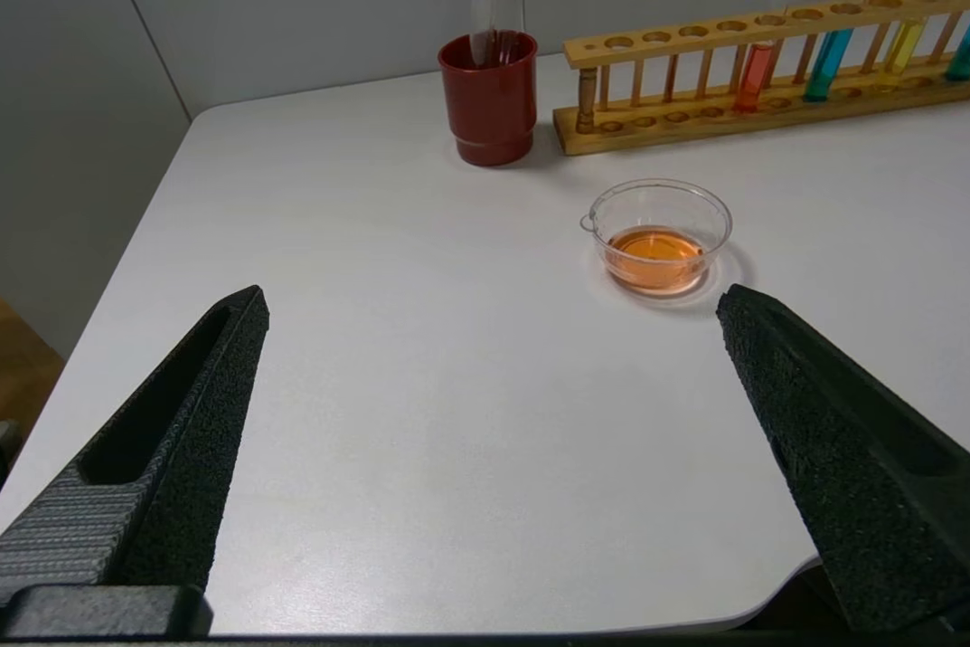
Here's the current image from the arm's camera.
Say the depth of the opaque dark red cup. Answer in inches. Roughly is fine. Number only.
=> 18
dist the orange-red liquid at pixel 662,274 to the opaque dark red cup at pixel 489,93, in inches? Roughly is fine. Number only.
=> 8
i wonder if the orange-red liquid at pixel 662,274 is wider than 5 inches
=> No
